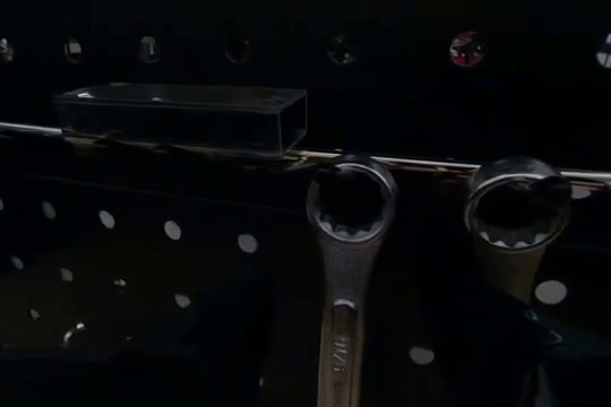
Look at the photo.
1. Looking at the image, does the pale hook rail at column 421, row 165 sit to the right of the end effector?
Yes
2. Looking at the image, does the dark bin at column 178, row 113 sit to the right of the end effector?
No
